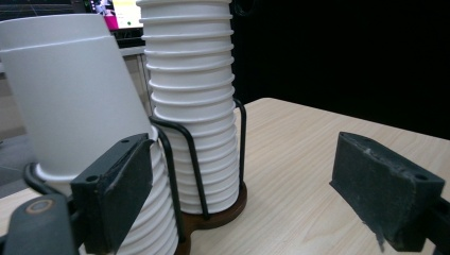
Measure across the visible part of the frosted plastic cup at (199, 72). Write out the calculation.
True size ≈ 7.6 cm
Opposite edges: (150, 76), (231, 70)
Apparent size = √((231 - 150)² + (76 - 70)²) = 81 px
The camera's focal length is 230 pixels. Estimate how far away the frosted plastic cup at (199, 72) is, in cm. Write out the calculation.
Distance from the camera = focal length × true size / apparent size = 230 × 7.6 / 81 = 21.6 cm
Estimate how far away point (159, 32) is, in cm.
19.4
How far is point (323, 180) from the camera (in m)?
0.323
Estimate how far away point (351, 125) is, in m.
0.472
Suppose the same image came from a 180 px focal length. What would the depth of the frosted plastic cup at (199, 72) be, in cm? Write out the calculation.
Distance from the camera = focal length × true size / apparent size = 180 × 7.6 / 81 = 16.9 cm
